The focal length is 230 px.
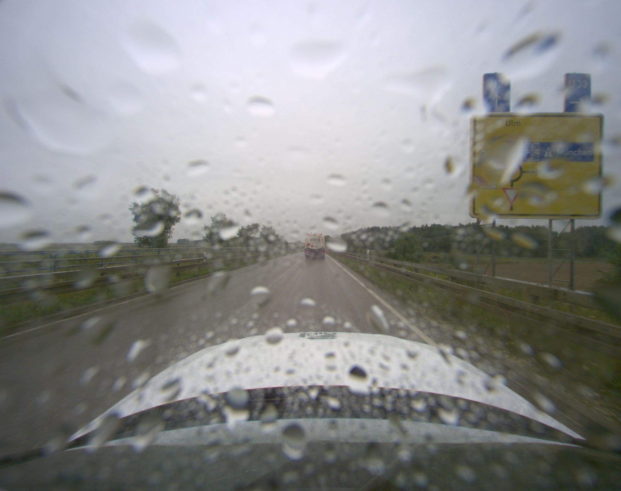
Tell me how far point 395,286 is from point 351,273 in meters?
5.23

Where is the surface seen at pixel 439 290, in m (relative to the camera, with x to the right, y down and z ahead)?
(2.90, 1.07, 5.41)

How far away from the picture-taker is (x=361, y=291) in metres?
7.58

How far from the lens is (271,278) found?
36.0 ft

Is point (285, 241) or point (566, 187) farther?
point (285, 241)

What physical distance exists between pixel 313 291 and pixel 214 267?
28.1 ft

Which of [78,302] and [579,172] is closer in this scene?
[579,172]

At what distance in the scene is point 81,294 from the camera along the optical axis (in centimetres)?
653

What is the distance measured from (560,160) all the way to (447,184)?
2454 mm

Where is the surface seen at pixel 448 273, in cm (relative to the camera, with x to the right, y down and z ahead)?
(319, 68, 553)

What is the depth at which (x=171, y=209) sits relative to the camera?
19569mm

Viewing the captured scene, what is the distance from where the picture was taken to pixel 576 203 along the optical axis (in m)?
5.32

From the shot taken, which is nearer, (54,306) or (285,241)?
(54,306)

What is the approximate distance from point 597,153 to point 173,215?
23.6 metres

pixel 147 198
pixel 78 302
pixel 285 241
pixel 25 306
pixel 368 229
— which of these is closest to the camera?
pixel 25 306

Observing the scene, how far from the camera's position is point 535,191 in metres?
5.33

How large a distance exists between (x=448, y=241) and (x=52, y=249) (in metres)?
10.1

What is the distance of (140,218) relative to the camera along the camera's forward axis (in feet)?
61.3

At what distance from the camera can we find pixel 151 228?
18.8m

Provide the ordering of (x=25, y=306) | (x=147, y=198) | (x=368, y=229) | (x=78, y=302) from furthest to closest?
(x=147, y=198), (x=368, y=229), (x=78, y=302), (x=25, y=306)

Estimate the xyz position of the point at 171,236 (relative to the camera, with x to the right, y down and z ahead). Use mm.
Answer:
(-13426, -713, 21708)

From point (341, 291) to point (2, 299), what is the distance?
7804mm

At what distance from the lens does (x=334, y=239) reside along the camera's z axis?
90.1 feet
